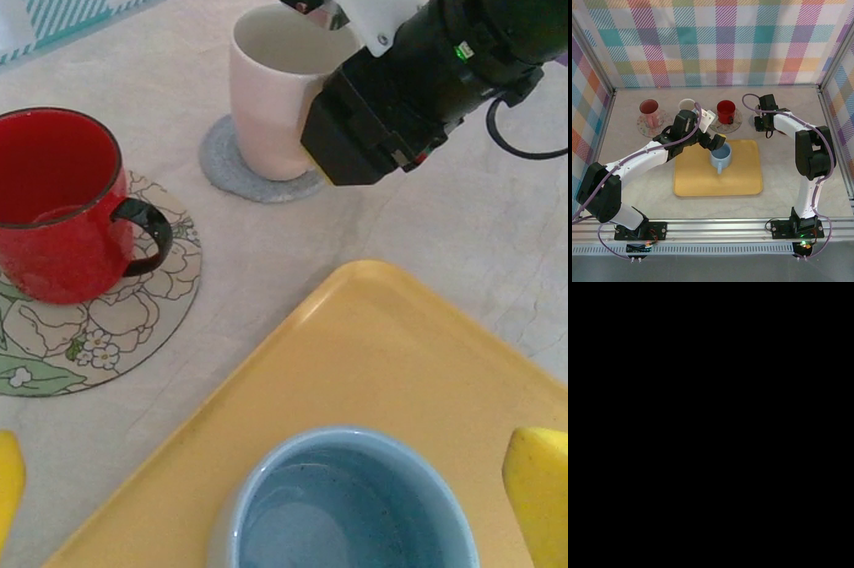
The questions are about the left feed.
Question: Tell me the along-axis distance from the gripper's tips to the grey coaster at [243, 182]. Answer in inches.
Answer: About 11.6 in

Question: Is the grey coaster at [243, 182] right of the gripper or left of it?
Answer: Left

